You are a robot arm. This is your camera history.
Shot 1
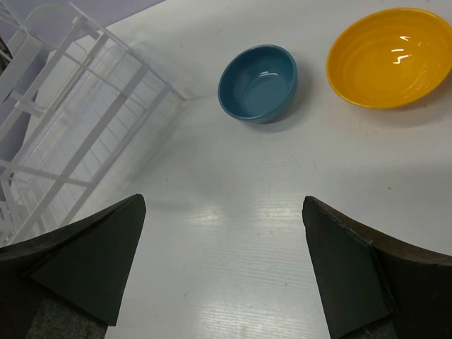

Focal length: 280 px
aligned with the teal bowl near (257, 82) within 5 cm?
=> No.
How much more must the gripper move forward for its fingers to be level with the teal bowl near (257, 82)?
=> It's 29.3 cm.
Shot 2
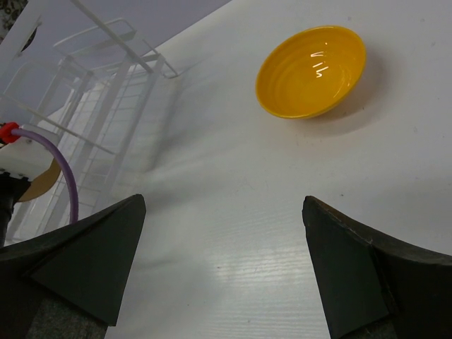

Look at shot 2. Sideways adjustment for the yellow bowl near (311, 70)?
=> 10.5 cm to the right.
